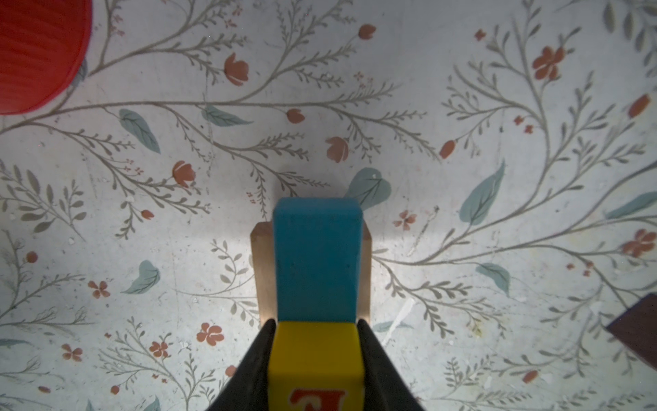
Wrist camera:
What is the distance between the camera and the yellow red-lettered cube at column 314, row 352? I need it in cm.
7.3
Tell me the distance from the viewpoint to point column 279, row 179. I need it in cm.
11.6
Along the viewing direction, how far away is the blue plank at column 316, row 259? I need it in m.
0.078
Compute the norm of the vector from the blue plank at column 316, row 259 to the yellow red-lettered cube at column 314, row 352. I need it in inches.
1.0
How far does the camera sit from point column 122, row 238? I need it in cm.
12.7
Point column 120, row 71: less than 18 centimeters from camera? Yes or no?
yes
